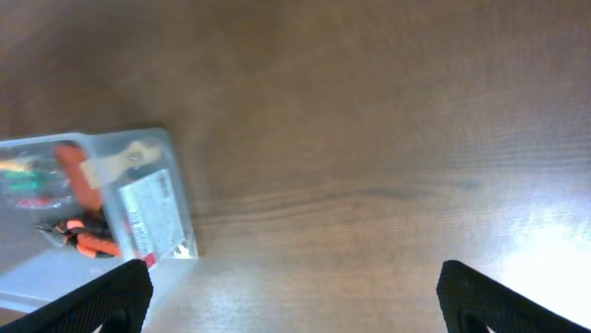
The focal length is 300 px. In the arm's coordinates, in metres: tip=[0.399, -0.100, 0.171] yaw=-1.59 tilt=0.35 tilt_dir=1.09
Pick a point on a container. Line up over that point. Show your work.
Container: pixel (130, 170)
Where the gripper would land: (359, 152)
Error right in the picture: about -0.194 m
Error up in the picture: about -0.018 m
Picture right, in the arm's axes = (cos(yaw), sin(yaw)) = (cos(-1.59), sin(-1.59)) = (-0.019, -1.000)
Picture up, in the arm's axes = (-sin(yaw), cos(yaw)) = (1.000, -0.019)
Move = error right * picture right + error up * picture up = -0.194 * (-0.019, -1.000) + (-0.018) * (1.000, -0.019) = (-0.014, 0.194) m
Goal = tip + move = (0.399, -0.100) + (-0.014, 0.194) = (0.385, 0.094) m
Distance to move = sqrt((-0.014)^2 + 0.194^2) = 0.195 m
Lined up before moving (within 0.02 m)? 0.195 >= 0.02, so no
